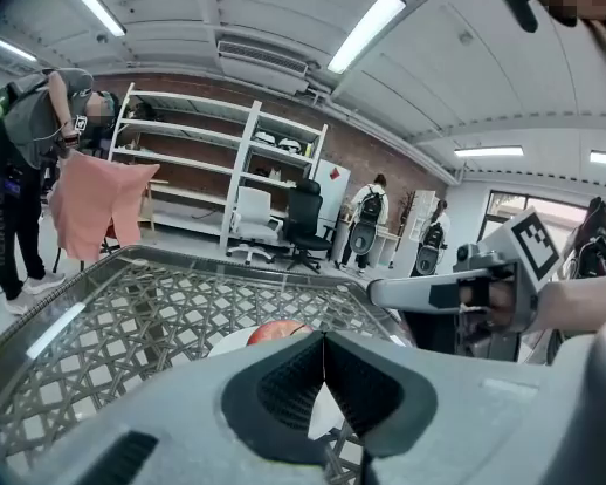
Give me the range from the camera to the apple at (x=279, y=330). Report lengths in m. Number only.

0.16

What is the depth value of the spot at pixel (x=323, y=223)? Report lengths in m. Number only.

2.76

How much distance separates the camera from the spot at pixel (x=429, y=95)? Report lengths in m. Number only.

1.74

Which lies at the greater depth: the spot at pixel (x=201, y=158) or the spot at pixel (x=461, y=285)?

spot at pixel (x=201, y=158)

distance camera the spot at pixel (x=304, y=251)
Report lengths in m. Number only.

2.24

